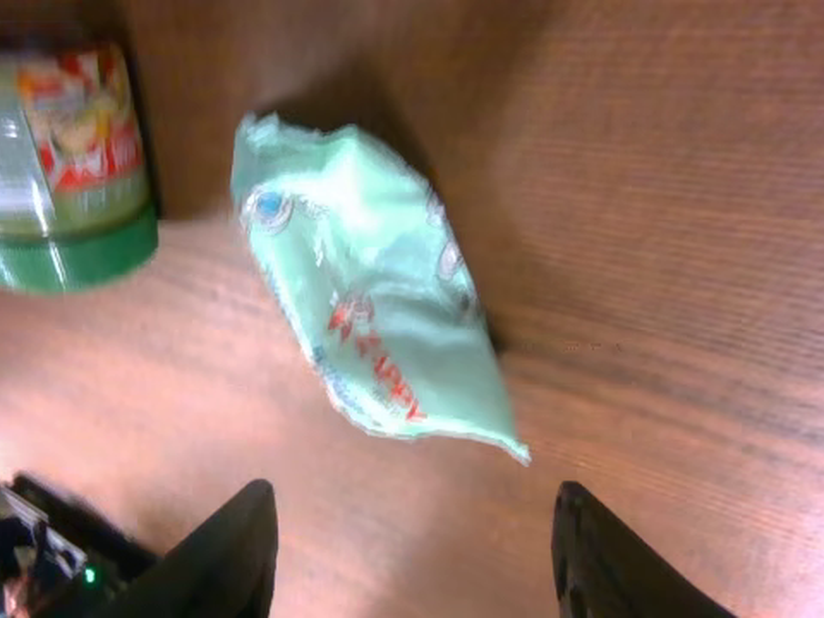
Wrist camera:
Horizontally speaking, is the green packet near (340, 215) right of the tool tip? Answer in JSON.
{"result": false}

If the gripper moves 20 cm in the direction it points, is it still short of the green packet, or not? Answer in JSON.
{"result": false}

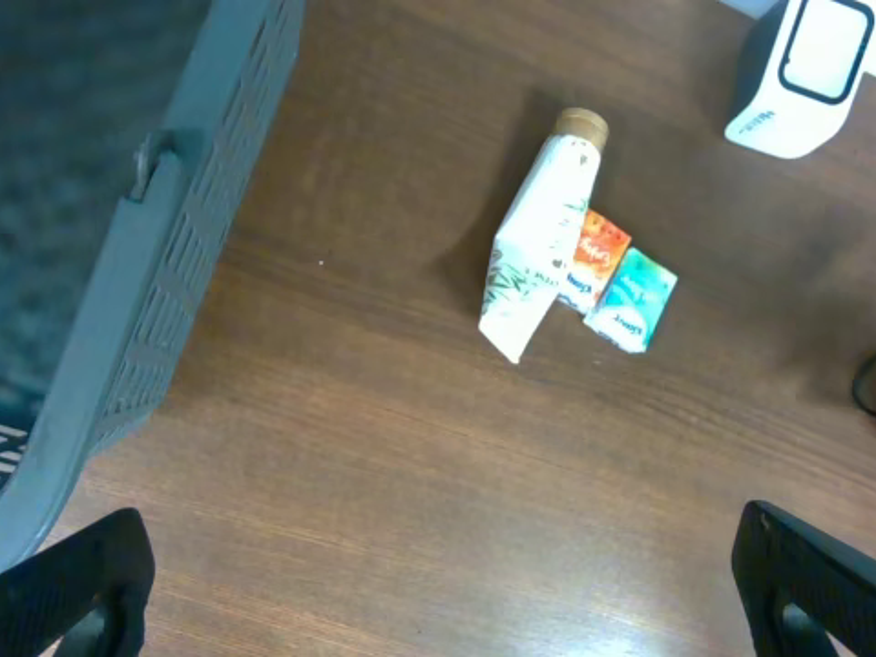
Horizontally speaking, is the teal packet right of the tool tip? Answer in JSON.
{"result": true}

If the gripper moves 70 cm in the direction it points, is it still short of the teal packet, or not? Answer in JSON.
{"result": false}

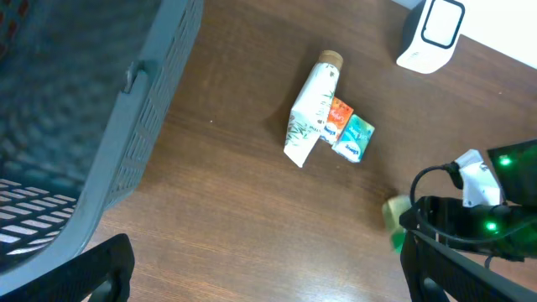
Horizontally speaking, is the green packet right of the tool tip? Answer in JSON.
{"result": true}

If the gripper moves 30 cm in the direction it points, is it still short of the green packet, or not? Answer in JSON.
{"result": true}

